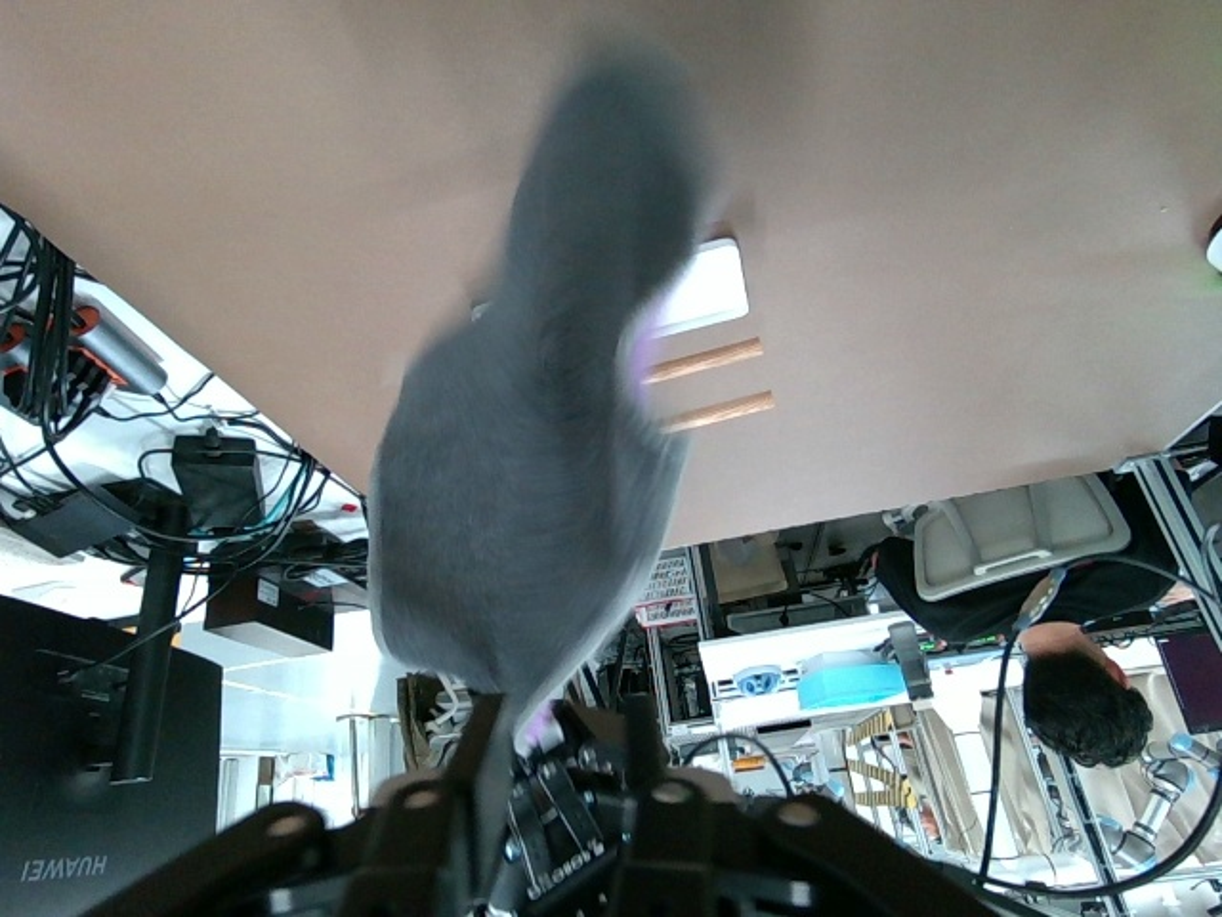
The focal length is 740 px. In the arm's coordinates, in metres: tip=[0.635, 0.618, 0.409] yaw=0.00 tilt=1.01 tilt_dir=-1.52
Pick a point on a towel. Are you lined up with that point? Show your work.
Towel: at (547, 497)
Going straight down, the gripper lands at: (552, 539)
Error right in the picture ≈ -0.001 m
Error up in the picture ≈ 0.002 m
Picture right, in the arm's axes = (cos(yaw), sin(yaw)) = (cos(0.00), sin(0.00)) = (1.000, 0.000)
Picture up, in the arm's axes = (-sin(yaw), cos(yaw)) = (0.000, 1.000)
Move = error right * picture right + error up * picture up = -0.001 * (1.000, 0.000) + 0.002 * (0.000, 1.000) = (-0.001, 0.002) m
Target = tip + move = (0.635, 0.618) + (-0.001, 0.002) = (0.634, 0.620) m
Length of the move = sqrt((-0.001)^2 + 0.002^2) = 0.002 m
Lined up (within 0.02 m)? 0.002 < 0.02, so yes
